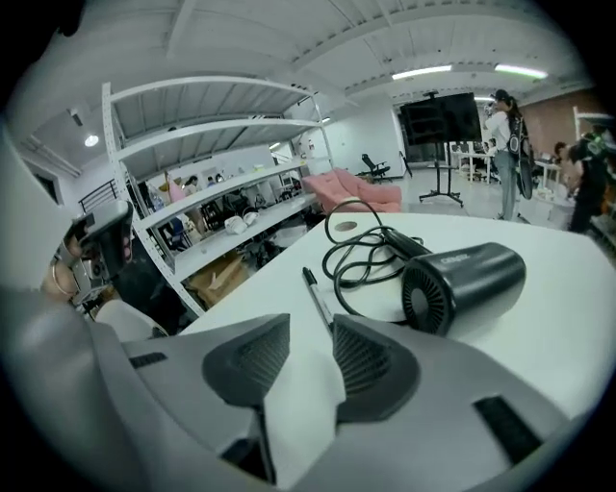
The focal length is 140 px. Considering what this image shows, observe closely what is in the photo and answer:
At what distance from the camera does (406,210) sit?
2.047 metres

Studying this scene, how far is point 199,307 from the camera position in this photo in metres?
0.759

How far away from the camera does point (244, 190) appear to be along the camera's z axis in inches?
158.23

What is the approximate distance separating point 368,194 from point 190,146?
5.248ft

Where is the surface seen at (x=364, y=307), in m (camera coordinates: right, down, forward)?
(0.066, 0.078, 0.153)

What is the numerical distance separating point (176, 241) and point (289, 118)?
209.9 centimetres

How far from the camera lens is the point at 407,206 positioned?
2.199 meters

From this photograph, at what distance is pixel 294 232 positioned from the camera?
1.497 meters

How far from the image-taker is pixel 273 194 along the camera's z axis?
3757 mm

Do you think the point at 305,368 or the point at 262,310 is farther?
the point at 262,310

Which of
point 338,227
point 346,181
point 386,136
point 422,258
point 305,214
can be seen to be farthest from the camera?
point 386,136

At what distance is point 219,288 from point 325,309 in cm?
98.9

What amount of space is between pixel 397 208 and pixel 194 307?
1.700 meters

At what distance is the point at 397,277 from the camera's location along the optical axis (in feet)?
0.571

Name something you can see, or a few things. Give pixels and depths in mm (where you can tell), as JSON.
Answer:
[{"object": "pink upholstered armchair", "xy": [351, 193], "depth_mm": 1403}, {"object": "black cylindrical hair dryer", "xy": [472, 279]}, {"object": "white flat-topped desk", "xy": [569, 327]}, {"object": "slim black pen", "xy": [314, 294], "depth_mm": 187}]

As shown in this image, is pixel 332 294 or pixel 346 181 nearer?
pixel 332 294

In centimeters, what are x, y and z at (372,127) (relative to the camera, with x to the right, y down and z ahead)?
(203.0, -355.5, 360.4)

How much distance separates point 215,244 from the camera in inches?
36.91
